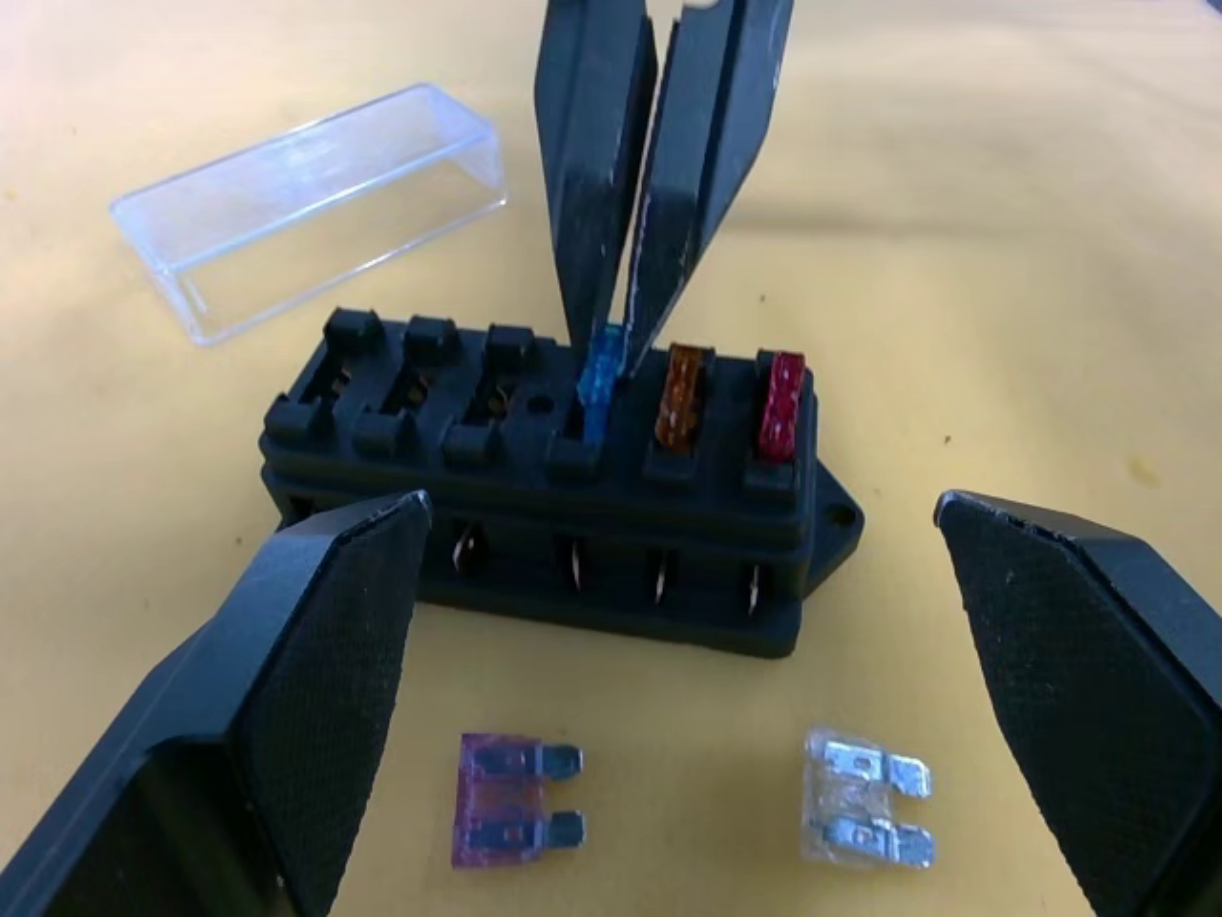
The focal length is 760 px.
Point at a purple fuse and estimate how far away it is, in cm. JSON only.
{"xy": [510, 799], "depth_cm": 11.6}
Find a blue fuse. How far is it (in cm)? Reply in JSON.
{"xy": [598, 369], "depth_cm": 13.0}
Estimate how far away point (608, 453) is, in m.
0.13
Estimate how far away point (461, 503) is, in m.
0.13
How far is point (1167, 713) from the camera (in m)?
0.06
